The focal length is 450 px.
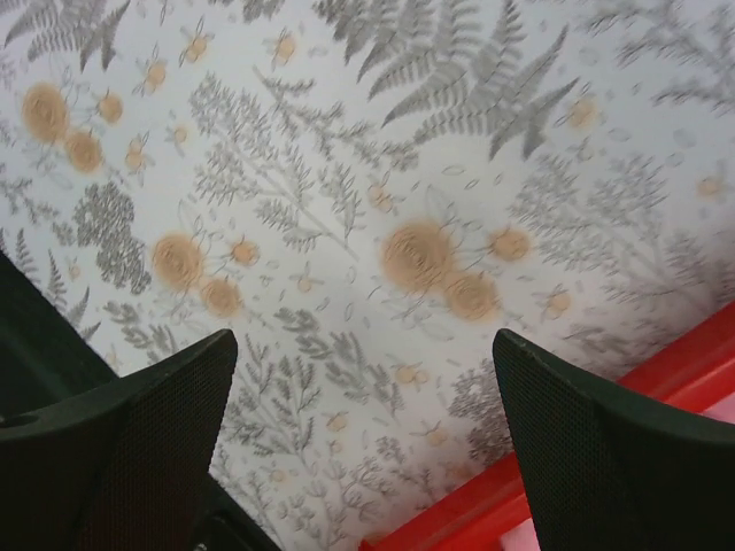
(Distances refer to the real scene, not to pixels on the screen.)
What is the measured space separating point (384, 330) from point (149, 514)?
21.2 centimetres

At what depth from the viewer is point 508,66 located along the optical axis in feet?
0.82

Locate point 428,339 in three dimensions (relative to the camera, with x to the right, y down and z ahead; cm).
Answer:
(3.9, 3.8, 29.0)

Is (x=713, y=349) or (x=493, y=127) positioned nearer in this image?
(x=713, y=349)

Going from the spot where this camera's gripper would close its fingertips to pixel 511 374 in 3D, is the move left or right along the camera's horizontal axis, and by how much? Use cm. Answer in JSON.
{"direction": "right", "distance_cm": 4.3}

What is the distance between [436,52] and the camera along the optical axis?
0.26m

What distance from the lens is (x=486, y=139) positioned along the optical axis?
0.26 metres

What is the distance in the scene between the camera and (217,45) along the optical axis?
0.29 m

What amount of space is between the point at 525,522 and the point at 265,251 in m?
0.22

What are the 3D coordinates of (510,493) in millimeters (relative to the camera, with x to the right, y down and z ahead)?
(70, 105, 220)

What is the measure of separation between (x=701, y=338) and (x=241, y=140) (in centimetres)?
29.1

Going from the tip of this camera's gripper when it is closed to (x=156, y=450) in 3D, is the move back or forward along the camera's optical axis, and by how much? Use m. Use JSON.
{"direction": "back", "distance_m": 0.056}

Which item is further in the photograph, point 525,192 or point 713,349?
point 525,192

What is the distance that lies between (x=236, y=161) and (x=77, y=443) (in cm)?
25.5

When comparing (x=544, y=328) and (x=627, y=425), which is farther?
(x=544, y=328)

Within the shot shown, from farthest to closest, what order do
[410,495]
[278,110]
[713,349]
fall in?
[410,495], [278,110], [713,349]

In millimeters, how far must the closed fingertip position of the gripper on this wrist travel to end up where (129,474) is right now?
81

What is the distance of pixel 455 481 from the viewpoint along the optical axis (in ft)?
0.99

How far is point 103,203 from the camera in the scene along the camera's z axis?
1.074 feet

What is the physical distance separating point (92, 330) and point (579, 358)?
0.35 metres

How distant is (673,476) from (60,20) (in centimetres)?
41.2

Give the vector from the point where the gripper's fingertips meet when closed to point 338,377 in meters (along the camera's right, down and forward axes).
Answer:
(-0.019, 0.047, 0.160)

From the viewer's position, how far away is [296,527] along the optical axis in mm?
339

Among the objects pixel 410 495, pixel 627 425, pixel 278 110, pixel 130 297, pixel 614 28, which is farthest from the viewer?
pixel 130 297

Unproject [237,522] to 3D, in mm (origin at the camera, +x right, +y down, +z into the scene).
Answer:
(-104, 192, 355)

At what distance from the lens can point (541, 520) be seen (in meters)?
0.11

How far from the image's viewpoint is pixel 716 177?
0.779 ft
